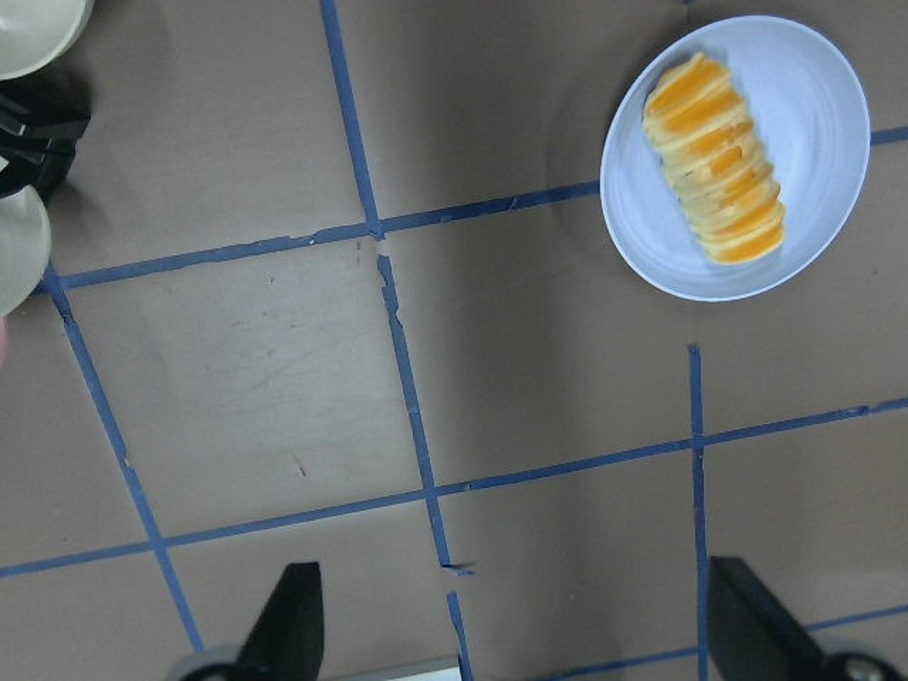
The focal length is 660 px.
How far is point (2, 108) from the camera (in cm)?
38.4
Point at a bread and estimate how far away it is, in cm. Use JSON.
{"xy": [698, 124], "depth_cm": 43.9}
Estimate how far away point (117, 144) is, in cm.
45.1
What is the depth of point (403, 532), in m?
0.588
